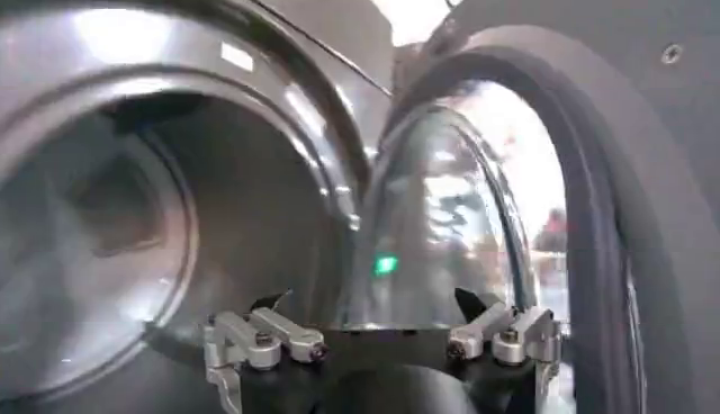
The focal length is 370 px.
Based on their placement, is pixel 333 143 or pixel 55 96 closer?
pixel 55 96

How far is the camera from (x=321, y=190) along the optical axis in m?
0.547

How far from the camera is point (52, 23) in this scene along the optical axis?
0.271m

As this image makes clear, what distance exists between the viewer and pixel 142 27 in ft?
1.059

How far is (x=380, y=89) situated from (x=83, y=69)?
1.404 feet

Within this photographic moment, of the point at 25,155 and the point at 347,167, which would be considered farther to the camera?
the point at 347,167

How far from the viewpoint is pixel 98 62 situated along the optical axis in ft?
0.979

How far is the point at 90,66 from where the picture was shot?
0.294 m

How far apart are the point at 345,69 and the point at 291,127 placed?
0.425 feet

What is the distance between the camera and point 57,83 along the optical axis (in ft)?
0.910

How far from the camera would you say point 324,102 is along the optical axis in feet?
1.681

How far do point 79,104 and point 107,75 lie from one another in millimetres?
33

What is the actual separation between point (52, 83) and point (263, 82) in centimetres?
21.0

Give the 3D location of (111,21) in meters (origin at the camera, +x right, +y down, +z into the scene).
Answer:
(-0.205, -0.156, 0.303)

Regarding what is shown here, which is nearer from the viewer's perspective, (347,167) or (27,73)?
(27,73)

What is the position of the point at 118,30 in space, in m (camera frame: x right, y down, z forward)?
(-0.203, -0.151, 0.308)

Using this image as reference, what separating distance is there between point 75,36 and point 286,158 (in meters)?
0.266

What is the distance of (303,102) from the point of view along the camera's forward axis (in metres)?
0.493

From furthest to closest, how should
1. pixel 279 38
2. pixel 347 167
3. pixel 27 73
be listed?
pixel 347 167 > pixel 279 38 > pixel 27 73

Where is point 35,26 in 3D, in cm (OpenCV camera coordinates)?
(-23.1, -13.2, 26.3)

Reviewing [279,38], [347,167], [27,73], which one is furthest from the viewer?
[347,167]

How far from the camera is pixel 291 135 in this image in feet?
1.605

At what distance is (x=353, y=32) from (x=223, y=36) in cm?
23.2
